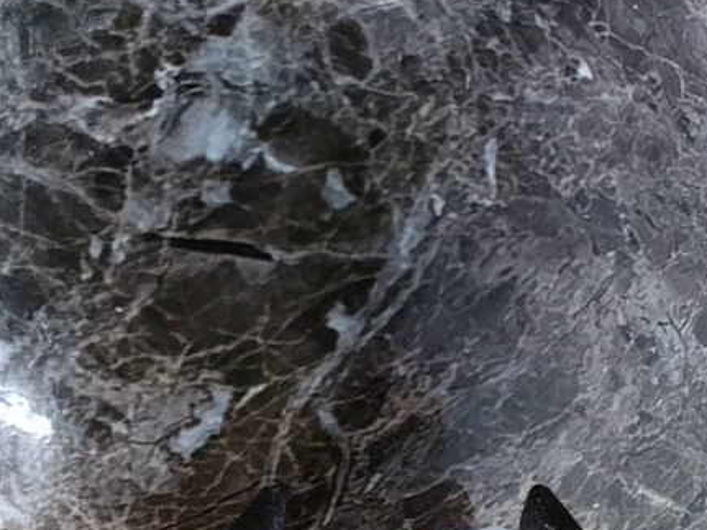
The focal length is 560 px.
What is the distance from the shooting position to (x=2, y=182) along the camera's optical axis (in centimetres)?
7.8

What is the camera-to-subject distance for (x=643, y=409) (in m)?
0.127

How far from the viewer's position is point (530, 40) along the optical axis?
0.102m

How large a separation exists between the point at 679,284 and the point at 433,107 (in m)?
0.080

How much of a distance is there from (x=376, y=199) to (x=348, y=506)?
0.060m

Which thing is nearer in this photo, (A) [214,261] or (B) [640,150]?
(A) [214,261]

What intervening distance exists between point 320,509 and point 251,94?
0.255 feet

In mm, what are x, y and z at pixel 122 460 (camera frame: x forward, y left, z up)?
(91, 41, -35)

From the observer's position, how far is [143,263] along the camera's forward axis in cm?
8.8

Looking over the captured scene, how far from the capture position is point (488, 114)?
0.102m

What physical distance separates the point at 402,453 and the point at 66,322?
67 mm

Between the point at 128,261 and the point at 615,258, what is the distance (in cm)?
10.0

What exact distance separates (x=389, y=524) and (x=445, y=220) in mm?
63

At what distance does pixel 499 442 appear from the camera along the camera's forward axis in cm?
11.4

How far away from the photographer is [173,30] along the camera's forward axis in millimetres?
83

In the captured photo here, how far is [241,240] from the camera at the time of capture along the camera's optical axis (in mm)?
92

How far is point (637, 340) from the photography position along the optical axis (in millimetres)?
122

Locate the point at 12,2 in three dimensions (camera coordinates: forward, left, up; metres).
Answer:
(0.074, 0.057, 0.041)

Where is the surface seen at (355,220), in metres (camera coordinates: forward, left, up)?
(0.097, 0.000, 0.008)

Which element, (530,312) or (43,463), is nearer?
(43,463)
